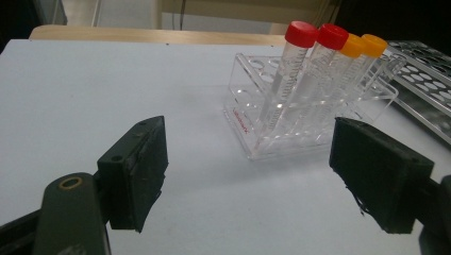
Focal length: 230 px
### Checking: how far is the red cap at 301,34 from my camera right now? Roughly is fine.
6 inches

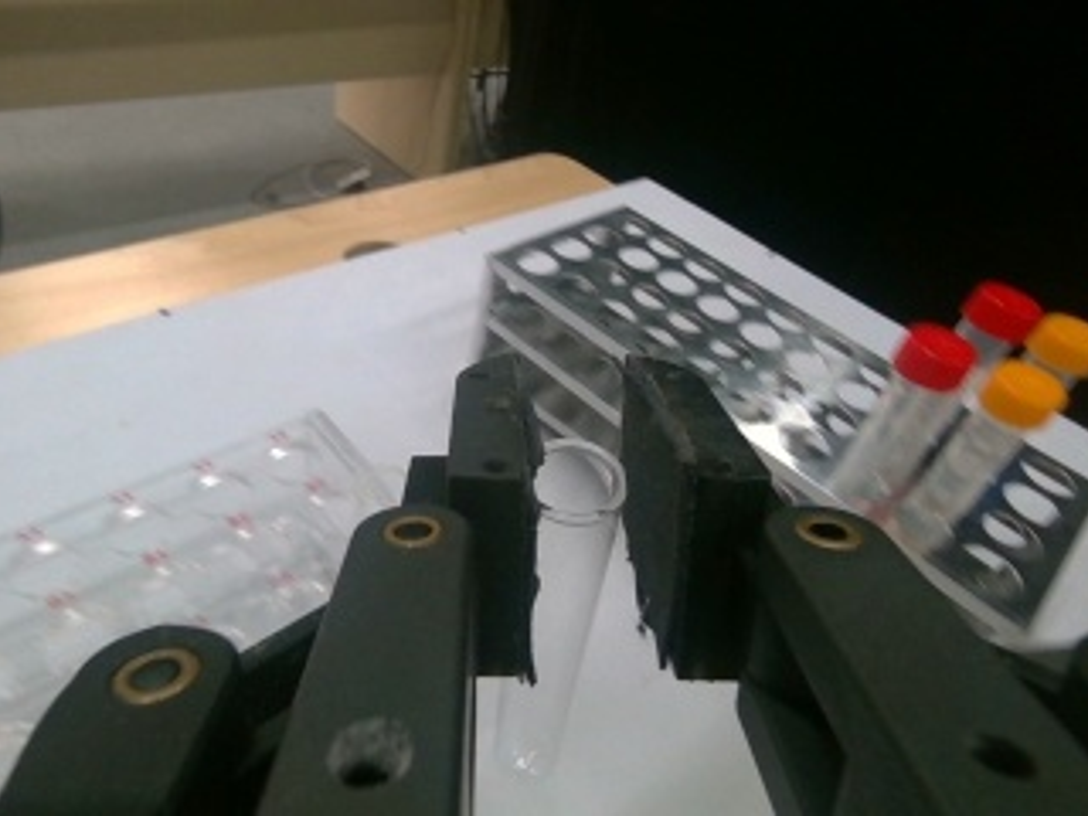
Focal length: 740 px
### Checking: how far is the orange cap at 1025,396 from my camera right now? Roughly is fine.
9 inches

